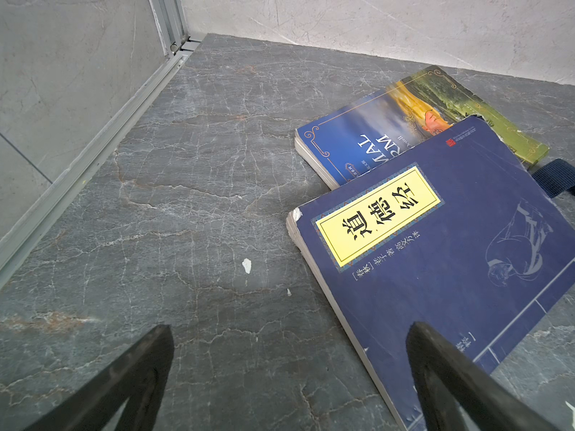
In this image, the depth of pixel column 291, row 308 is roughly 15.9 centimetres.
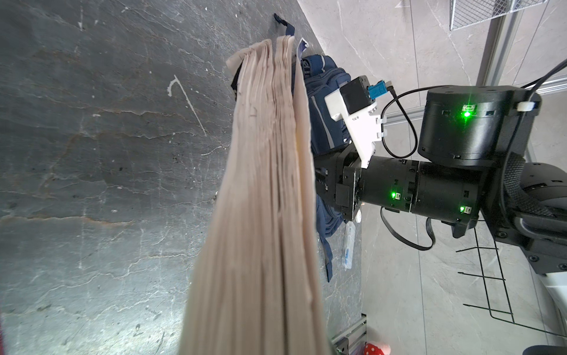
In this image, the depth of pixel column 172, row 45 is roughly 22.1 centimetres.
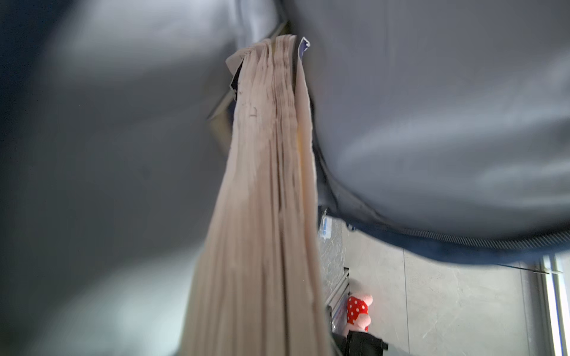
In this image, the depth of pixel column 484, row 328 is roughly 52.5 centimetres.
